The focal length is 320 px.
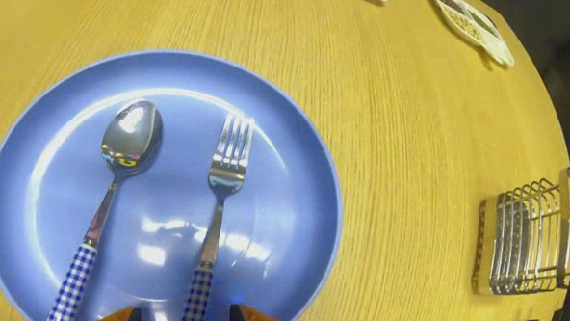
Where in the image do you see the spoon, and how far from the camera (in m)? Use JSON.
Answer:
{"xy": [130, 137], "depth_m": 0.167}

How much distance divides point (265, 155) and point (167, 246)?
8.9 cm

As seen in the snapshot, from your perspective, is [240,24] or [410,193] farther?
[240,24]

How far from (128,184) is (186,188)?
0.035 meters

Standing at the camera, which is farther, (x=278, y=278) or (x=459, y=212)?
(x=459, y=212)

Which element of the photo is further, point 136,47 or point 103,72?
point 136,47

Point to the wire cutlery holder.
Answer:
(532, 233)

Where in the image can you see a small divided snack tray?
[473,24]

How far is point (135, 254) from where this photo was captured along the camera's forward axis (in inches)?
6.08

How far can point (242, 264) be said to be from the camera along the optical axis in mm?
168

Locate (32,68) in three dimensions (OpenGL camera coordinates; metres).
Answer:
(-0.199, 0.096, -0.189)

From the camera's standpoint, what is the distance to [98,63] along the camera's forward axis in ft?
0.552

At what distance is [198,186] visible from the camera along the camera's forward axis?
184mm

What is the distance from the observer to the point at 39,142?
0.496ft

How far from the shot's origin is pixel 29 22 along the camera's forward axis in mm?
207

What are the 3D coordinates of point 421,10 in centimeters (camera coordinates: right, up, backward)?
(22.3, 25.2, -38.8)

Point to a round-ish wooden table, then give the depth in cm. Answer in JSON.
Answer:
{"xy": [338, 116], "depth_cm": 24.4}

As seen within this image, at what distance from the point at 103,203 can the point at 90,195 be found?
0.046 ft

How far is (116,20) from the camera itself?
0.758ft

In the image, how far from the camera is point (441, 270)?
0.216 m

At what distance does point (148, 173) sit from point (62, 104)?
0.079 meters

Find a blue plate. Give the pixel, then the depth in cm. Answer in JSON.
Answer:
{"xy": [281, 213], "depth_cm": 18.8}
